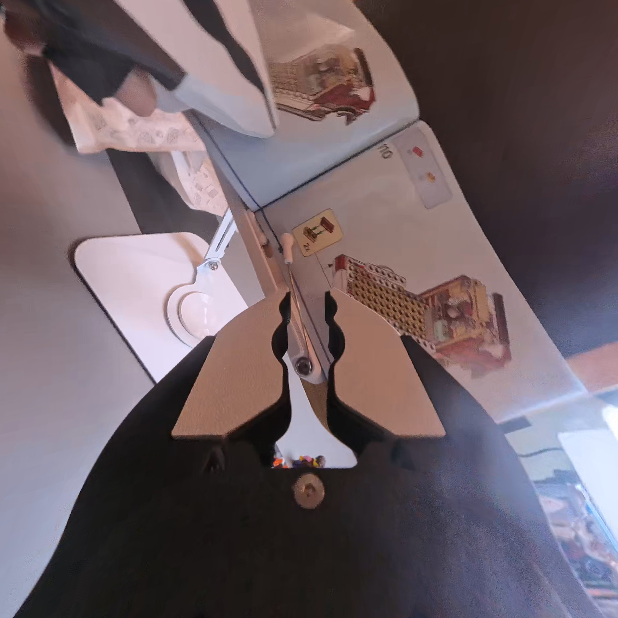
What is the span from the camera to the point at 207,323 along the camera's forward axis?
1.005ft

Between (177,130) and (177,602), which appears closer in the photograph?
(177,602)

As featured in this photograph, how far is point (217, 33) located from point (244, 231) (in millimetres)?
93

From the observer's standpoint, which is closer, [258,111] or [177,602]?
[177,602]

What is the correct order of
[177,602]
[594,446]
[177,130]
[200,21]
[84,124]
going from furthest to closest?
[594,446] > [177,130] > [84,124] > [200,21] > [177,602]

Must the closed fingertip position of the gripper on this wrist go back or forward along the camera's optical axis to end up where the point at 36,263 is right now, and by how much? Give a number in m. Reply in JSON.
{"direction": "forward", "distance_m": 0.066}

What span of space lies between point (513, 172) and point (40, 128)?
41.6 cm

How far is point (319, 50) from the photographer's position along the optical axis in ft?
0.510

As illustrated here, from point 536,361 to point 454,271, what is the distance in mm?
68

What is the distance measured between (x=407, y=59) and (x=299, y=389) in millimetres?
379

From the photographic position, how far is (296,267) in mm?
172

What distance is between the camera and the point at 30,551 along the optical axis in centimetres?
15.0

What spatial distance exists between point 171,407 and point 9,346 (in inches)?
7.94

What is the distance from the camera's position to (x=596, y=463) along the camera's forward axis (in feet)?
1.064

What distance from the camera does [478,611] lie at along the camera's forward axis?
37 millimetres

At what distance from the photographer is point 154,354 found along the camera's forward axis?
25.1 cm

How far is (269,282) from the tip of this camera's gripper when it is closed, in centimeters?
3.9

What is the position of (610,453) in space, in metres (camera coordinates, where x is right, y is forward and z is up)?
(0.383, 0.329, -0.183)

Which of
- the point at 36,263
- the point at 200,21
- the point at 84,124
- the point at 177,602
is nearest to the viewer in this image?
the point at 177,602

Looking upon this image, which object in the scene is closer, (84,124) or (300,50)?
(300,50)

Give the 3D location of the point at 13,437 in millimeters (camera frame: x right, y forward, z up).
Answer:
(-186, 163, -81)

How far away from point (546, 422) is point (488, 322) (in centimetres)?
34.6

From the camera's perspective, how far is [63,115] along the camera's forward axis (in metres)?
0.285

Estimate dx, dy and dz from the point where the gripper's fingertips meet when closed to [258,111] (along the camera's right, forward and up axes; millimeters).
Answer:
(-26, -9, 95)

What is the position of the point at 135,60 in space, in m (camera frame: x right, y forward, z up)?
(-0.067, 0.099, 0.095)

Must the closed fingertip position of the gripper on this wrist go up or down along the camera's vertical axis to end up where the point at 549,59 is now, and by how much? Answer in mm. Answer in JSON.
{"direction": "up", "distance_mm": 136}

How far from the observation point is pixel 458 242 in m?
0.160
